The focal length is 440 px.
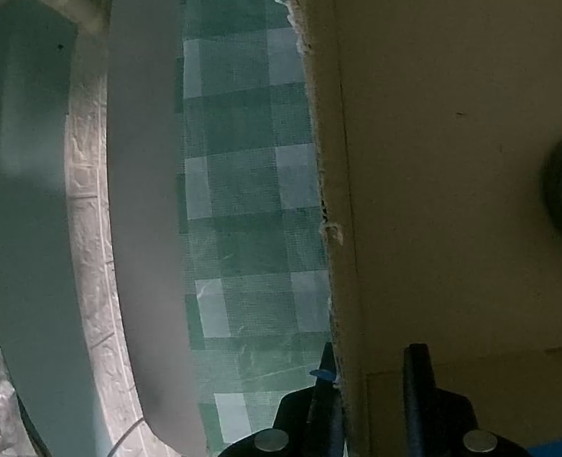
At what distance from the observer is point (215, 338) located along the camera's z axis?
21.2 cm

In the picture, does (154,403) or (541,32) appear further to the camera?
(154,403)

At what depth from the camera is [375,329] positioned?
0.188 m

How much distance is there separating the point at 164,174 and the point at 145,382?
0.110m

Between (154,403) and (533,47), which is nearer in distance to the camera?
(533,47)

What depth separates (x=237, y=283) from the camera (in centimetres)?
20.7

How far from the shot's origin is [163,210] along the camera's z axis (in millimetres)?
212

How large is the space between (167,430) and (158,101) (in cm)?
17.3

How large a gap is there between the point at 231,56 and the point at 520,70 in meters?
0.135

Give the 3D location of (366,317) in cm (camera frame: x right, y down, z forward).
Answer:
(3.7, 3.9, 18.8)

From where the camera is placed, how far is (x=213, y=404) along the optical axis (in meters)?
0.216

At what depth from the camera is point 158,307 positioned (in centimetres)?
21.8

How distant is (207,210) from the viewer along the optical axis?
20.8 centimetres

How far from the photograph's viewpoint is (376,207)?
185 mm

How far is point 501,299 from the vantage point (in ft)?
0.582

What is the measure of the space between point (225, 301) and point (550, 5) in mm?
213

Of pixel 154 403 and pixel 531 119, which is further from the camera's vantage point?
pixel 154 403

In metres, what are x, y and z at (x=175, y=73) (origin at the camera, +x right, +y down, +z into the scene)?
(-0.055, -0.076, 0.207)

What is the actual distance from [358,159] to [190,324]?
114 millimetres

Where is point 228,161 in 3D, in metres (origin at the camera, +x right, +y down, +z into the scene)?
(-0.025, -0.031, 0.204)

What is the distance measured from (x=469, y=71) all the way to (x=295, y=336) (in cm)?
14.5
